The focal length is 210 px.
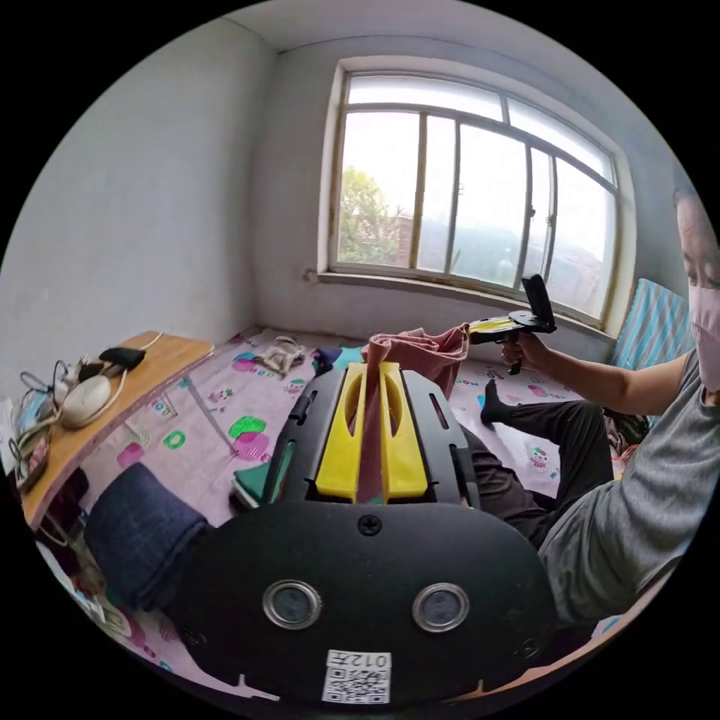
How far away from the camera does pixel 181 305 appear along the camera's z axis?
108.4 centimetres

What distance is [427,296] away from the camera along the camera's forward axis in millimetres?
1443

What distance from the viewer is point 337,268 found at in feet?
5.545

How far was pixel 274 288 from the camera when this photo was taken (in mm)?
1691

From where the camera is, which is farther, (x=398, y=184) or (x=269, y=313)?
(x=269, y=313)

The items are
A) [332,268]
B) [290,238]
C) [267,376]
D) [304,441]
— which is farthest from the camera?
[332,268]

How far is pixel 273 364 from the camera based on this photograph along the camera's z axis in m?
1.318

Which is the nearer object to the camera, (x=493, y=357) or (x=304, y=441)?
(x=304, y=441)

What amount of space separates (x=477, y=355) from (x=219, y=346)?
2.129 meters

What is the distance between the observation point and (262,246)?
1527 millimetres

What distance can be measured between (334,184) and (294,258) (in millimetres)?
714

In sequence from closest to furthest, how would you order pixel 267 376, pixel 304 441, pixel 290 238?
pixel 304 441 → pixel 267 376 → pixel 290 238

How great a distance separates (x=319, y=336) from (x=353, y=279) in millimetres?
563

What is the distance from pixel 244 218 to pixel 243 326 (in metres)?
0.962

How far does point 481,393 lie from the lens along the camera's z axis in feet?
3.938

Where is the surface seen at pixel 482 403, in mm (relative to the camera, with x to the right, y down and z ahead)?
(705, 212, 1111)

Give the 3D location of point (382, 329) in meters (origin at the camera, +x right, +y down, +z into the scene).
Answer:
(0.158, -0.297, 1.641)

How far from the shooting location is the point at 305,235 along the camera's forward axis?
4.690ft

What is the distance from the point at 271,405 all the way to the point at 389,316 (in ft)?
3.464

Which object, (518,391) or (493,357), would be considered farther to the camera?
(493,357)

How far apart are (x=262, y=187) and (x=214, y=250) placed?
686 millimetres

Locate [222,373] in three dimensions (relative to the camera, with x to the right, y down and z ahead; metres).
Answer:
(-0.911, 0.037, 1.208)

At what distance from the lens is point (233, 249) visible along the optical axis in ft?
4.521
